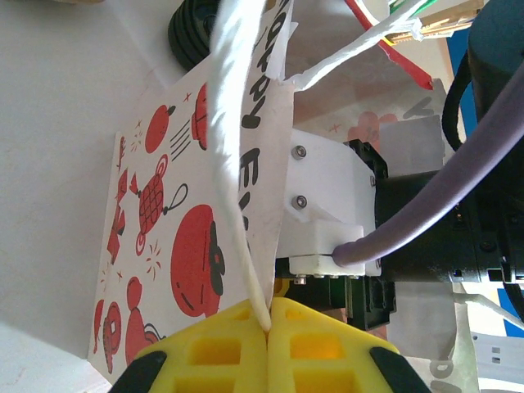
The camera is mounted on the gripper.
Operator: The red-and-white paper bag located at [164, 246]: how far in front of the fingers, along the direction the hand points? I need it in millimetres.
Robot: 77
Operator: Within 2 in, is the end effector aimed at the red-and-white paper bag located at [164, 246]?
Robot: Nope.
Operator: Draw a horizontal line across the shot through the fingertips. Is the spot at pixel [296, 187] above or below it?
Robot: Above.
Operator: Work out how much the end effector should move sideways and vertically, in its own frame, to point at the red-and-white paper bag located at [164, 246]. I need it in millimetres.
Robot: left by 55; down by 29
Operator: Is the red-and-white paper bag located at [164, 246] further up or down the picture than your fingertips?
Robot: Up.
